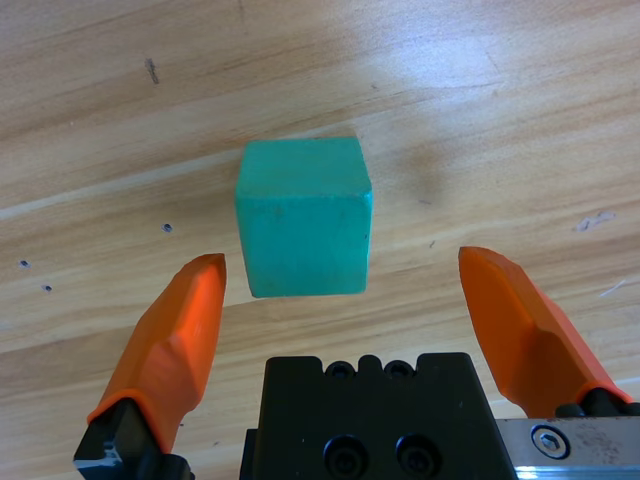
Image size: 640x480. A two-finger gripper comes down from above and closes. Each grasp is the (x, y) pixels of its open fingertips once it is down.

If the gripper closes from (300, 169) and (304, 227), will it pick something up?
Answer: No

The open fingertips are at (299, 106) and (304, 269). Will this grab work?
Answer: Yes

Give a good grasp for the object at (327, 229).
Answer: [[220, 202], [386, 197]]

